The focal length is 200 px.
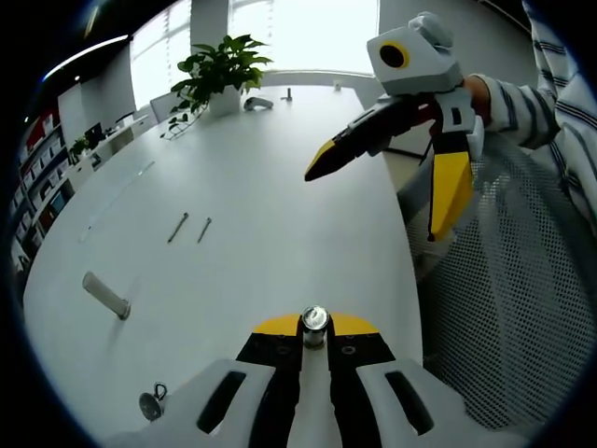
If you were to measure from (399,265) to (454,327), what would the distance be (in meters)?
0.096

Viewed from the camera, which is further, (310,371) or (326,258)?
(326,258)

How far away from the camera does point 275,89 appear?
123.9 cm

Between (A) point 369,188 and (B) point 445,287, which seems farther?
(A) point 369,188

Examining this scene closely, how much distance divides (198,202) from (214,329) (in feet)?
0.627

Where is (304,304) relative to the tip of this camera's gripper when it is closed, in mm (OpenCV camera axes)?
(-9, 8, 44)

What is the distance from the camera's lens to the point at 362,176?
0.302m

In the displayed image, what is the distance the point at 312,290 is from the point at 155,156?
1.906ft

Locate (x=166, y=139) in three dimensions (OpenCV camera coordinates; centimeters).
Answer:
(-52.7, -32.0, 51.8)

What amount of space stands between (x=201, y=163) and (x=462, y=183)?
0.419 m

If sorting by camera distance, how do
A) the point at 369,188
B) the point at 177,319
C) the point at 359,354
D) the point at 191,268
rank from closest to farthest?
1. the point at 359,354
2. the point at 177,319
3. the point at 191,268
4. the point at 369,188

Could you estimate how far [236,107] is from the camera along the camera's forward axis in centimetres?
66.8

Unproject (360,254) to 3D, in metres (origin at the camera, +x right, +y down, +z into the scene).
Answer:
(0.051, 0.028, 0.198)

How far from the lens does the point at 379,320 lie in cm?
14.8

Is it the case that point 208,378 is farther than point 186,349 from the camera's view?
No

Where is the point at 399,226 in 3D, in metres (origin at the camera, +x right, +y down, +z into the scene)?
(0.109, -0.002, 0.225)

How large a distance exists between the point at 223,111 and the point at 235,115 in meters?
0.072

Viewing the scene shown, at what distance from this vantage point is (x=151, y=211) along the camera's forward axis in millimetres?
242

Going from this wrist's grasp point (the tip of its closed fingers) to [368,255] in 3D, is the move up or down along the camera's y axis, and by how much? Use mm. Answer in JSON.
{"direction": "up", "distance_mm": 30}

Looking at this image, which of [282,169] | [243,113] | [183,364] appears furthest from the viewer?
[243,113]

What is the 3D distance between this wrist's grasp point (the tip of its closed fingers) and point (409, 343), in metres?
0.090

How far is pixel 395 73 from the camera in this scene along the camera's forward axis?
11.8 cm

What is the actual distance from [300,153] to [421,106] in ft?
0.825

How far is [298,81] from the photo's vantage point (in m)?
1.811

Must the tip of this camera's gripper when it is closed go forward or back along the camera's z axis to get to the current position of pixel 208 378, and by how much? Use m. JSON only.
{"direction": "back", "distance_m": 0.071}

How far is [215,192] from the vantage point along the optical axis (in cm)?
27.0

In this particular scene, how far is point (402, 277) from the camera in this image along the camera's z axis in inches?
6.94
